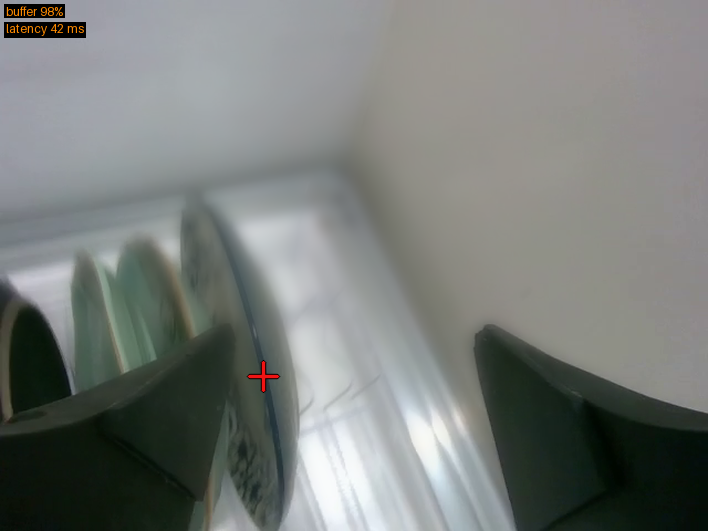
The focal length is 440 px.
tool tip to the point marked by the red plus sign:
67 millimeters.
